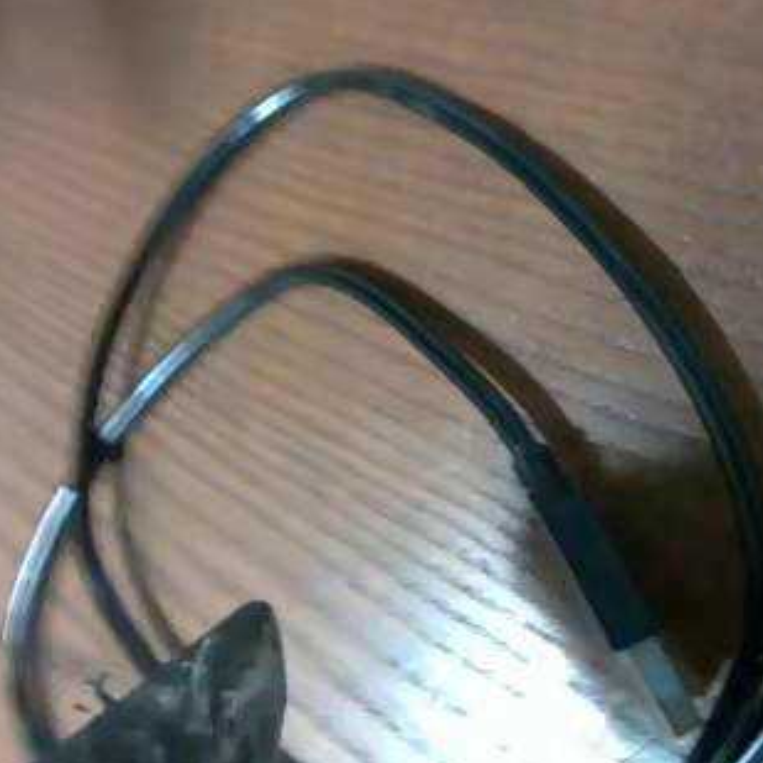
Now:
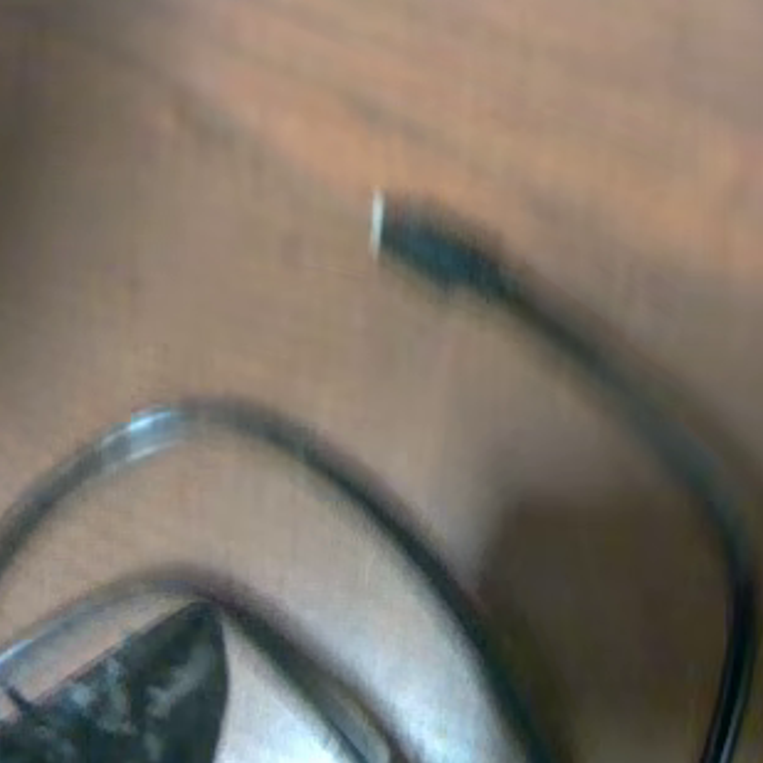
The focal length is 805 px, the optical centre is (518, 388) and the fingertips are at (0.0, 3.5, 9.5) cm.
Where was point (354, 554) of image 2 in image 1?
[499, 222]
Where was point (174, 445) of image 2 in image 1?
[299, 131]
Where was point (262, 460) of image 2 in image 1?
[393, 134]
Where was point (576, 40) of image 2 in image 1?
out of view
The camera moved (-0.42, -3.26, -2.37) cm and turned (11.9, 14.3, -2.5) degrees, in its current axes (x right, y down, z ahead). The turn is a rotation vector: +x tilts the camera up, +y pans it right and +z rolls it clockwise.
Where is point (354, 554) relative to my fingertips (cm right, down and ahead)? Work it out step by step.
Same point in image 1: (499, 222)
Lens distortion: small
Without the rotation = (499, 222) rotated by (-11.9, -14.3, 2.5) degrees = (298, 384)
Parallax in y = 384 - 554 = -170 px
Pixels from centre = 384 - 388 = -4 px
Depth = (focal length · move down - pixels from centre · move ahead) / parallax = (805 · (-3.26) - (-4) · (-2.37)) / (-170) = (-2624.3 - 9.48) / (-170) = -2633.78 / (-170) = 15.5 cm
Right of the camera = (x - centre x) · depth / focal length = (354 - 518) · 15.5 / 805 = -3.2 cm
Down from the camera = (y - centre y) · depth / focal length = (554 - 388) · 15.5 / 805 = 3.2 cm
Offset = (right, down, depth) - fingertips = (-3.2, 3.2, 15.5) - (0.0, 3.5, 9.5) = (-3.2, -0.3, 6.0) cm
Between the fingers? no
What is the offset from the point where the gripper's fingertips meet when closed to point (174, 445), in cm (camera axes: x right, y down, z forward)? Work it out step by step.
Same point in image 1: (299, 131)
Lens distortion: small
Without the rotation = (299, 131) rotated by (-11.9, -14.3, 2.5) degrees = (88, 276)
Parallax in y = 276 - 445 = -169 px
Pixels from centre = 276 - 388 = -112 px
Depth = (focal length · move down - pixels from centre · move ahead) / parallax = (805 · (-3.26) - (-112) · (-2.37)) / (-169) = (-2624.3 - 265.44) / (-169) = -2889.74 / (-169) = 17.1 cm
Right of the camera = (x - centre x) · depth / focal length = (174 - 518) · 17.1 / 805 = -7.3 cm
Down from the camera = (y - centre y) · depth / focal length = (445 - 388) · 17.1 / 805 = 1.2 cm
Offset = (right, down, depth) - fingertips = (-7.3, 1.2, 17.1) - (0.0, 3.5, 9.5) = (-7.3, -2.3, 7.6) cm
Between the fingers? no
